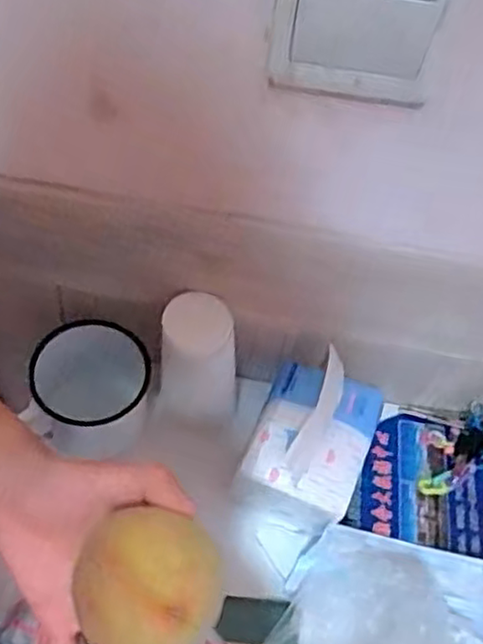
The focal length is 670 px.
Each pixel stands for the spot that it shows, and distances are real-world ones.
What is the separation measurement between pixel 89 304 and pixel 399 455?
31.0 cm

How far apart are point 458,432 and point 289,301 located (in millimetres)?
223

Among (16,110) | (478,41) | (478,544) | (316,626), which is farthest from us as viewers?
(478,544)

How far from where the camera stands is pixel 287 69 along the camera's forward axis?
359 mm

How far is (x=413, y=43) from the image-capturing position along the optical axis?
33.5 cm

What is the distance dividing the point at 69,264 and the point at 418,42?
307 mm

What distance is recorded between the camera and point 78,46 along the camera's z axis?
37.0 centimetres

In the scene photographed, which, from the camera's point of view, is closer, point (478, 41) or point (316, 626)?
point (478, 41)

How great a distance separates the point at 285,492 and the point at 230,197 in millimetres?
229

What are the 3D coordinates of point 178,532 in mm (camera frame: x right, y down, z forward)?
(-29, 95, 293)

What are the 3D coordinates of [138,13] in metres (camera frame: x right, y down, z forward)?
(-0.053, -0.155, 0.346)

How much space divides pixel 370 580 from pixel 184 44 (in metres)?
0.393

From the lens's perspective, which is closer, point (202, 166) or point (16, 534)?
point (16, 534)

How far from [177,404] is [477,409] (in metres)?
0.278

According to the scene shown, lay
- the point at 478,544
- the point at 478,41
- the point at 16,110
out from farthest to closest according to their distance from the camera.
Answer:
1. the point at 478,544
2. the point at 16,110
3. the point at 478,41

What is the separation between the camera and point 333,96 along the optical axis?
0.372 meters

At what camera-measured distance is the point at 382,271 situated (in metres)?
0.491

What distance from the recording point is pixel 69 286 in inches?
21.63

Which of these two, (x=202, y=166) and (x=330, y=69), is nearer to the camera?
(x=330, y=69)

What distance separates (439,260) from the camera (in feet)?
1.558

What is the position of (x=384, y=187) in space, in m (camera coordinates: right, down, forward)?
(0.087, -0.082, 0.428)

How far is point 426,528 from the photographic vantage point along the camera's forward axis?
0.584 metres

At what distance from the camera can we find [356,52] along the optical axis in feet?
1.127
